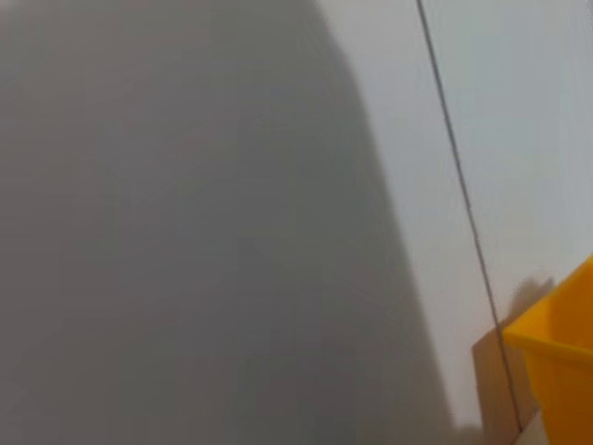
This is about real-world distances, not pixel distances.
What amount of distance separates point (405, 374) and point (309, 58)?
8.23 inches

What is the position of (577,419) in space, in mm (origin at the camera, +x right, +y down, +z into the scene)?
(189, 128, 375)

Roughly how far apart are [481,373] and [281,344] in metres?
0.211

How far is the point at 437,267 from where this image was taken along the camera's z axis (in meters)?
0.398

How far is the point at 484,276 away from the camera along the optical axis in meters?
0.443

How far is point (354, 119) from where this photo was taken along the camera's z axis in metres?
0.329

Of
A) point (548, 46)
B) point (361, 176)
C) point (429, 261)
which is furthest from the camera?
point (548, 46)

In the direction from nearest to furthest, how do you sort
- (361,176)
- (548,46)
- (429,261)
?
(361,176)
(429,261)
(548,46)

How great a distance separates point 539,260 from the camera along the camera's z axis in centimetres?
50.9

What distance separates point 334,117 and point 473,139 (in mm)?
165

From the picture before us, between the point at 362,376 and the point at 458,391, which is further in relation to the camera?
the point at 458,391

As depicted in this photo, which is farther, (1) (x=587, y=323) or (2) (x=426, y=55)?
(1) (x=587, y=323)

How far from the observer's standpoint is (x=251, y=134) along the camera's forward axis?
10.63 inches

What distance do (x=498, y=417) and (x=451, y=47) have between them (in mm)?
284

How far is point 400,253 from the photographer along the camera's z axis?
368 millimetres

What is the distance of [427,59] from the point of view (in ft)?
1.252

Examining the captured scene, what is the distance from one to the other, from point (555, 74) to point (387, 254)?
0.302m

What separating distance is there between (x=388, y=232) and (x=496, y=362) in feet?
0.550

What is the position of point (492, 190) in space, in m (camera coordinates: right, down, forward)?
(0.162, -0.028, 0.454)

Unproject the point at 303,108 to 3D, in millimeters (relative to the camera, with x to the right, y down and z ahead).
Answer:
(7, -62, 299)

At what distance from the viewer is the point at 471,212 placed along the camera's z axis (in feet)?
1.426

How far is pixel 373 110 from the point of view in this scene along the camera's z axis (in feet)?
1.123
